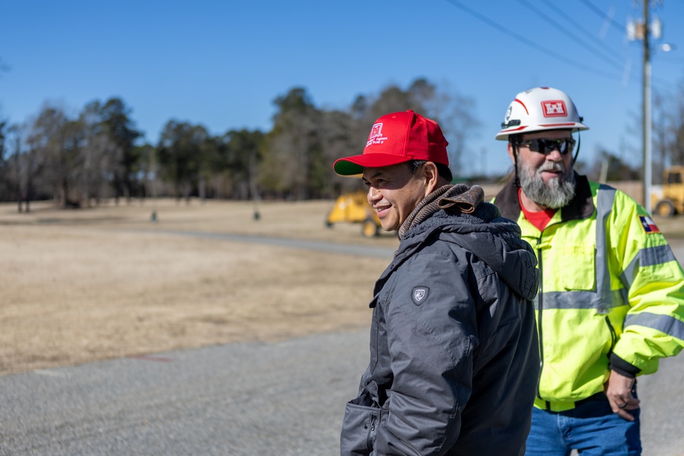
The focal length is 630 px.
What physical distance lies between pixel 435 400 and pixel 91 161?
83.2m

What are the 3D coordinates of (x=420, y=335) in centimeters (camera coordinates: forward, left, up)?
(153, -19, -26)

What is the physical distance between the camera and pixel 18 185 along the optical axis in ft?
196

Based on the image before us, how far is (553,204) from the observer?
271 cm

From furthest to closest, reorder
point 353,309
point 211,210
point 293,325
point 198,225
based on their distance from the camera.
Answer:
point 211,210 → point 198,225 → point 353,309 → point 293,325

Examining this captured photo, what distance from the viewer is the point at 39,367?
20.1 feet

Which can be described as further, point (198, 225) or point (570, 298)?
point (198, 225)

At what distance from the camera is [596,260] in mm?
2602

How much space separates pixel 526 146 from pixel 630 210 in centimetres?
53

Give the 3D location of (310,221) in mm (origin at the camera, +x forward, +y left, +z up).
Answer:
(42125, 2140, 460)

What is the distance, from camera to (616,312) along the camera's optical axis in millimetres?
2605

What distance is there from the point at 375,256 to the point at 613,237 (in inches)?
691

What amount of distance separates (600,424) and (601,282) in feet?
1.92

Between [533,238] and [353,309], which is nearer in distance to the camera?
[533,238]

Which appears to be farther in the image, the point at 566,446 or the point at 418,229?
the point at 566,446

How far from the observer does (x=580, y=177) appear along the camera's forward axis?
2.77 metres

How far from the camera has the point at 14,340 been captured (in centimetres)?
758

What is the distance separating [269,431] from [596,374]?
2.69 metres

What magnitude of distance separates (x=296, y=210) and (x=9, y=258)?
42658 mm

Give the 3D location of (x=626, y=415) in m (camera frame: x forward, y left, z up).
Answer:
(2.54, -1.15, -0.76)

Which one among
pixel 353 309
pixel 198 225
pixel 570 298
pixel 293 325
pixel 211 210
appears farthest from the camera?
pixel 211 210

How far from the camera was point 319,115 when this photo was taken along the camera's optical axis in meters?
79.9

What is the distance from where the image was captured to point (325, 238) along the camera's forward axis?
27500mm
